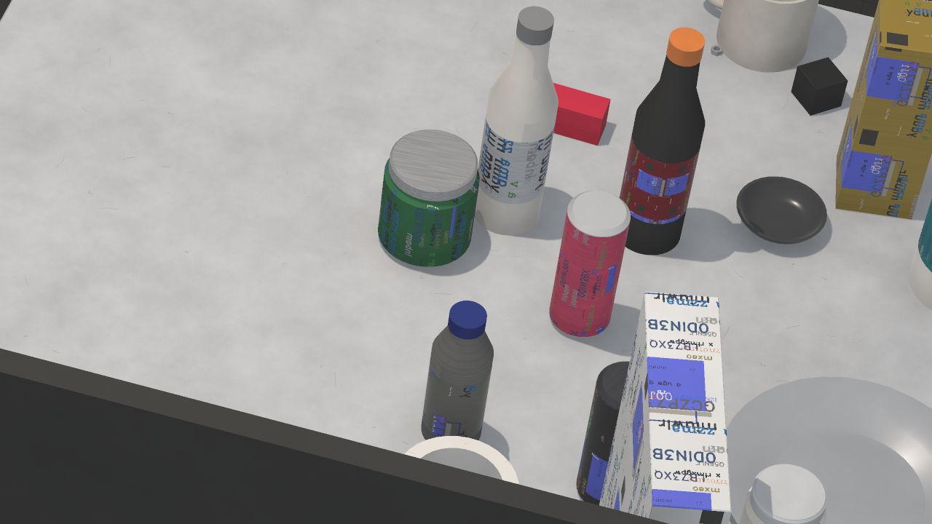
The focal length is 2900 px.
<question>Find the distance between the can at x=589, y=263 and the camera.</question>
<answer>7.9 feet, roughly.</answer>
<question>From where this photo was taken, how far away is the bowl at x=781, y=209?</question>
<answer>Its depth is about 8.5 feet.</answer>
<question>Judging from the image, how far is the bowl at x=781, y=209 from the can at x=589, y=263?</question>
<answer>It's about 0.9 feet.</answer>
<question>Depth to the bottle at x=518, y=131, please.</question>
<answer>Approximately 8.1 feet.</answer>
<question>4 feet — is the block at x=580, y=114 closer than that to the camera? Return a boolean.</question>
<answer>False</answer>
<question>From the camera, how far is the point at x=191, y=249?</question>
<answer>8.2 feet or so.</answer>
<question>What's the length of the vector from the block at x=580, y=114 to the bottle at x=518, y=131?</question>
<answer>It's about 0.6 feet.</answer>
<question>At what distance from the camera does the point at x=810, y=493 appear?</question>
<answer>It's roughly 7.2 feet from the lens.</answer>
